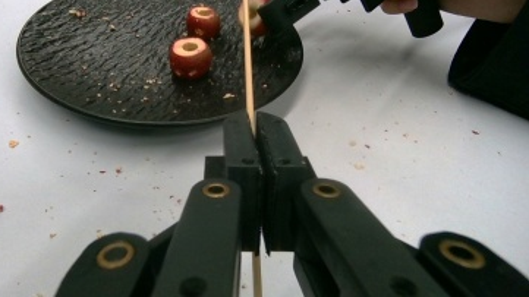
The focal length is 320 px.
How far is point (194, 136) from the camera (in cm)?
20.0
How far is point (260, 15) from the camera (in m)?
0.24
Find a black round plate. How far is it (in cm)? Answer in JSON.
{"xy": [95, 40], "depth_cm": 24.8}
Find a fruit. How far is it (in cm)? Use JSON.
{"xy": [191, 51], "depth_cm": 21.6}
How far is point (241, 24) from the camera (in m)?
0.28
